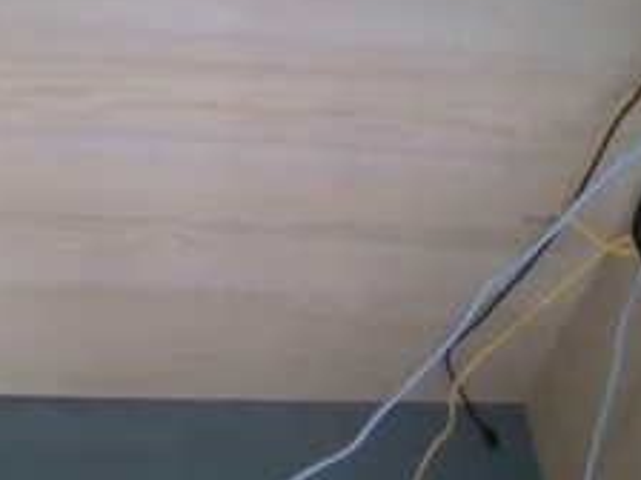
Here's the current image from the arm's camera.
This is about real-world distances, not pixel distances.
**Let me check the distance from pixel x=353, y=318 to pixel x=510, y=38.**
about 14.9 inches

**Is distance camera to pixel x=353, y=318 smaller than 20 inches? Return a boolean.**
false

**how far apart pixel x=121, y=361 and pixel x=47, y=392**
about 4.3 inches

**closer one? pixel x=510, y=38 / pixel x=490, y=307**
pixel x=510, y=38

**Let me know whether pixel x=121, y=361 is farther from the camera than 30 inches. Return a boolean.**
true

